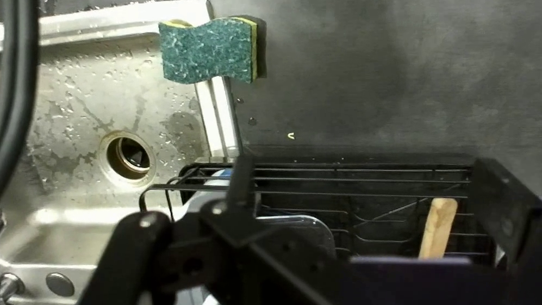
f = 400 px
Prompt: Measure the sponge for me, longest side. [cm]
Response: 11.1 centimetres.

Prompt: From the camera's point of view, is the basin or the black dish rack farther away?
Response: The basin.

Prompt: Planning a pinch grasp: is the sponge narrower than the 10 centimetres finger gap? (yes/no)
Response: Yes.

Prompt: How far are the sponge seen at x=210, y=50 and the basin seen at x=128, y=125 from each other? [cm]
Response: 33.5 centimetres.

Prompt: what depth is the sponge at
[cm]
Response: 45.2 centimetres.

